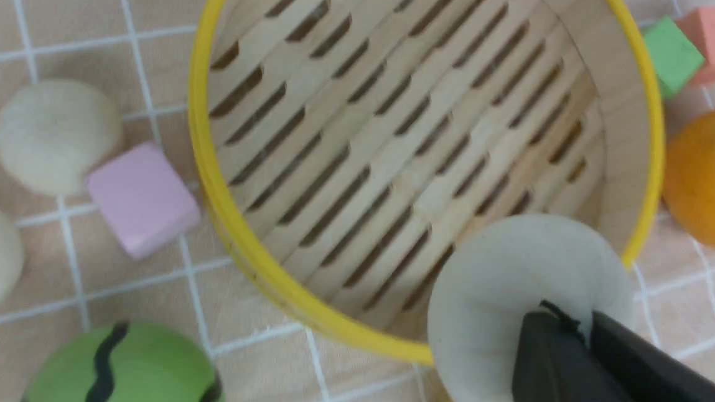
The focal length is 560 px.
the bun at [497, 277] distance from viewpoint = 11.9 centimeters
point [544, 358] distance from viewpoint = 9.9 centimeters
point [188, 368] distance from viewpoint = 20.1 centimeters
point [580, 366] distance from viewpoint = 9.3 centimeters
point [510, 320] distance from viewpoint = 11.6 centimeters
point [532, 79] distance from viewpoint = 30.5 centimeters
